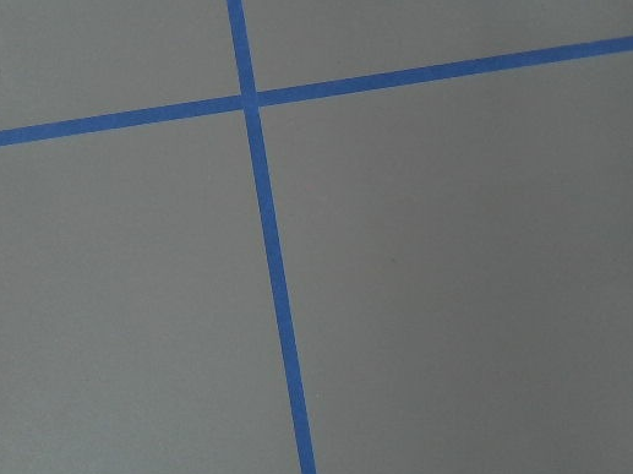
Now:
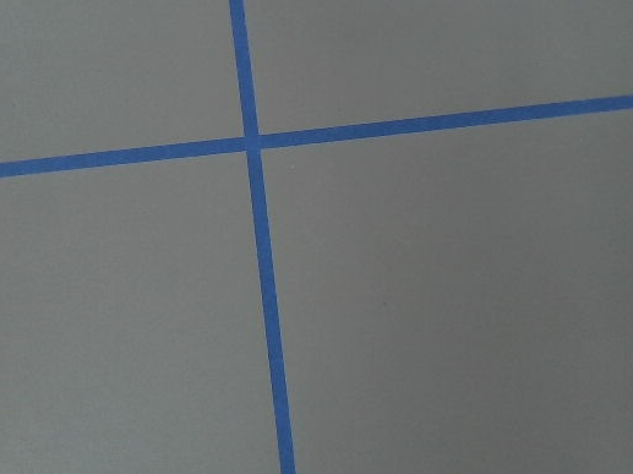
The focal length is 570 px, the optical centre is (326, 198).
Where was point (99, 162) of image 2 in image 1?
[92, 127]
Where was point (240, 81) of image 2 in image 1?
[234, 37]
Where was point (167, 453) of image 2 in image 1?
[178, 421]
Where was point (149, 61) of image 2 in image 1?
[138, 20]
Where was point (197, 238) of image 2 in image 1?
[198, 201]
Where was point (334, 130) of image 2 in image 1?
[334, 84]
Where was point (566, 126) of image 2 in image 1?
[572, 70]
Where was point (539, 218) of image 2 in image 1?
[547, 166]
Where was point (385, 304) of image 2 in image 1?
[393, 260]
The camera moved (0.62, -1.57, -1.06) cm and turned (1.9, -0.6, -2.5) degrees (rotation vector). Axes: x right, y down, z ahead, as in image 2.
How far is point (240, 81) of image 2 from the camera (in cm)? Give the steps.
In image 1: (234, 37)
Lens distortion: small
With the camera's turn undone = (234, 37) rotated by (-1.9, 0.6, 2.5) degrees = (248, 54)
Disparity in y = 54 - 81 = -27 px
Pixels from centre = 54 - 198 = -144 px
Depth = (focal length × move down - pixels from centre × move ahead) / disparity = (570 × (-1.57) - (-144) × (-1.06)) / (-27) = (-894.9 - 152.64) / (-27) = -1047.54 / (-27) = 38.8 cm
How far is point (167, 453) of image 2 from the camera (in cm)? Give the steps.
In image 1: (178, 421)
Lens distortion: small
With the camera's turn undone = (178, 421) rotated by (-1.9, 0.6, 2.5) degrees = (172, 436)
Disparity in y = 436 - 453 = -17 px
Pixels from centre = 436 - 198 = 238 px
Depth = (focal length × move down - pixels from centre × move ahead) / disparity = (570 × (-1.57) - 238 × (-1.06)) / (-17) = (-894.9 - (-252.28)) / (-17) = -642.62 / (-17) = 37.8 cm
